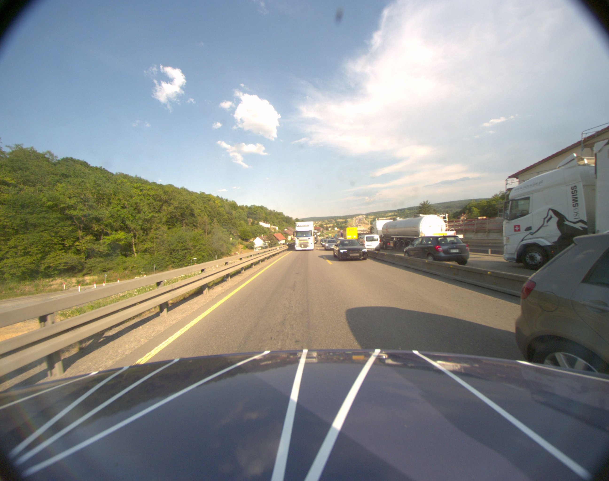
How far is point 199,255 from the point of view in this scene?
69049 mm

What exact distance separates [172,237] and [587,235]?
7202 centimetres

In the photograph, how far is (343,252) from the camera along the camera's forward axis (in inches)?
563

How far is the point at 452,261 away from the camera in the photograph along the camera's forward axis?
9309mm

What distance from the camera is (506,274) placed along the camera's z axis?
2.30m

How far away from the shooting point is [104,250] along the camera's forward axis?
52.8m

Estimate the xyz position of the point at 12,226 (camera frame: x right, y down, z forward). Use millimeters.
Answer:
(-52246, -2846, 38060)

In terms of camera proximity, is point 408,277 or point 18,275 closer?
point 408,277

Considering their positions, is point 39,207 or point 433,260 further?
point 39,207

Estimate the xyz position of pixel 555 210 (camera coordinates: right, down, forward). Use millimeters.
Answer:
(8559, -1106, 7342)

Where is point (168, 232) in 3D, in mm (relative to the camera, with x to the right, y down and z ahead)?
(-40675, -3110, 63427)

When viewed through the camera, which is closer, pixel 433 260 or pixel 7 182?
pixel 433 260

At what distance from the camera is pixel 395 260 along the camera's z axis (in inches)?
457

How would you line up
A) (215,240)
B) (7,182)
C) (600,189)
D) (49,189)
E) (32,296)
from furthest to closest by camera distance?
1. (215,240)
2. (49,189)
3. (7,182)
4. (32,296)
5. (600,189)

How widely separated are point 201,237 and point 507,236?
73.5 meters

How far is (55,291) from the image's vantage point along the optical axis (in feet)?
131

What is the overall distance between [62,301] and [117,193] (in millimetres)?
37230

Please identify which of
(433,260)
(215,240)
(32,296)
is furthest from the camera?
(215,240)

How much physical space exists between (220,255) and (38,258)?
43.1 meters

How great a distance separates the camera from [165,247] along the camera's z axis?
58232 millimetres

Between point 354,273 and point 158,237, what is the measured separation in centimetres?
6678

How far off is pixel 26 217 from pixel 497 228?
73420mm

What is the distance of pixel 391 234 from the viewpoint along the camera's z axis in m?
22.9
